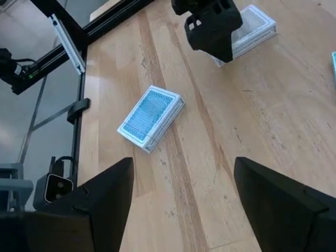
Estimate the straight-line distance from the gripper tips to the deck at pixel (255, 28). Report lengths in m. Leave out the unit.
0.280
